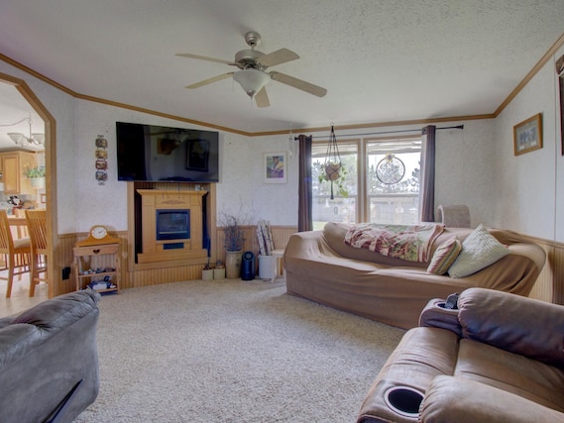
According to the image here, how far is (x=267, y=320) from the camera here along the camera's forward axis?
2732 mm

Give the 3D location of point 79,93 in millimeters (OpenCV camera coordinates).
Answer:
(-2460, -1437, 3373)

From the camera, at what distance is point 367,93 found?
10.4 ft

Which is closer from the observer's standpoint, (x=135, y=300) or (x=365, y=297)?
(x=365, y=297)

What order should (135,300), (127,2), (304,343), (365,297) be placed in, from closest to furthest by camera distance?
(127,2)
(304,343)
(365,297)
(135,300)

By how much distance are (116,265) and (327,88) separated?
3.37m

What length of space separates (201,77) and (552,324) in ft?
10.5

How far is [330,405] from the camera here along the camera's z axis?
1.55 meters

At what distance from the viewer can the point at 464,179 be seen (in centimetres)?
390

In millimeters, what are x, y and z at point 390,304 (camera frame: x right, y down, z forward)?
(1020, 877, 2557)

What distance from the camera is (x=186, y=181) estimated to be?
165 inches

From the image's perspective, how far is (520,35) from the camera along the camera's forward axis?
6.75 feet

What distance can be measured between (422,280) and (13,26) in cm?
381

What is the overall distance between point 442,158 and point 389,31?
2.56 metres

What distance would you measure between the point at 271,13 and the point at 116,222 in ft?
10.6

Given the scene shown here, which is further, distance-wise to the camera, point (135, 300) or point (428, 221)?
point (428, 221)

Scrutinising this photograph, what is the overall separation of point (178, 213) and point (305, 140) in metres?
2.32

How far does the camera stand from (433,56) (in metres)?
2.36

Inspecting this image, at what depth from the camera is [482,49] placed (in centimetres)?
223

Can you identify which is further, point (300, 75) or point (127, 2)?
point (300, 75)

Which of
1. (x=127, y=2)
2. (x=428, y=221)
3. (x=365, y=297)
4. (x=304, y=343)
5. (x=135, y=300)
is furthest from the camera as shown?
(x=428, y=221)

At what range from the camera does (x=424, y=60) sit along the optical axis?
7.95 feet

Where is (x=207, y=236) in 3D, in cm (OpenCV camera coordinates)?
(-120, 40, 447)
